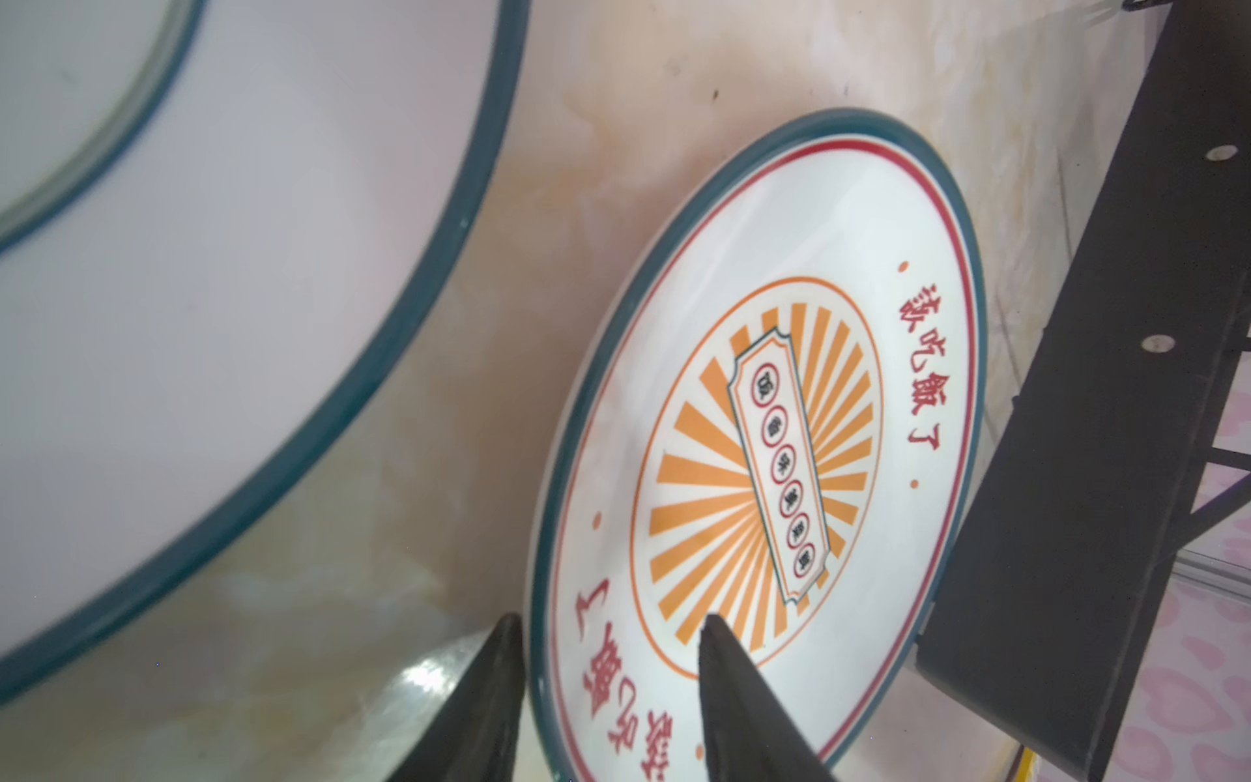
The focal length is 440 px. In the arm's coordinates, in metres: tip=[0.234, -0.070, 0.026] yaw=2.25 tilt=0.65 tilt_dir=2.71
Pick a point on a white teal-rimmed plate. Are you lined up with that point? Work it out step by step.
White teal-rimmed plate: at (204, 272)
Going straight down, the gripper lands at: (588, 624)
Offset right in the picture ≈ -0.056 m
Offset up in the picture ≈ 0.071 m
Picture right, in the arm's axes = (cos(yaw), sin(yaw)) = (cos(2.25), sin(2.25)) = (-0.628, 0.778)
Picture up, in the arm's axes = (-sin(yaw), cos(yaw)) = (-0.778, -0.628)
Move = offset right × picture right + offset up × picture up = -0.056 × (-0.628, 0.778) + 0.071 × (-0.778, -0.628) = (-0.020, -0.088) m
Target = tip + move = (0.234, -0.070) + (-0.020, -0.088) = (0.214, -0.158) m
Length of the move = √((-0.020)² + (-0.088)²) = 0.090 m
Lined up (within 0.02 m)? 0.090 ≥ 0.02, so no
